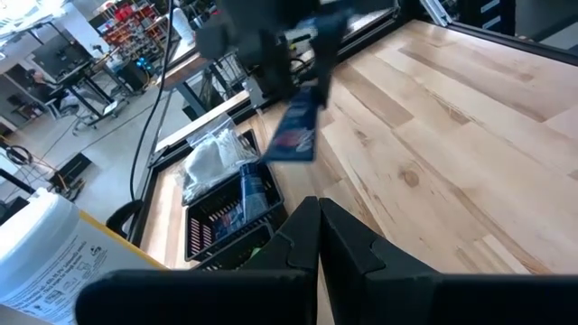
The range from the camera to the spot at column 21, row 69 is 441 centimeters.
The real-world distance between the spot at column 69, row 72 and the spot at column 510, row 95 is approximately 589 centimeters.
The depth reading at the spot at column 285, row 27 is 26 centimeters.
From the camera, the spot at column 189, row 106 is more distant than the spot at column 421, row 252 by 165 centimeters.
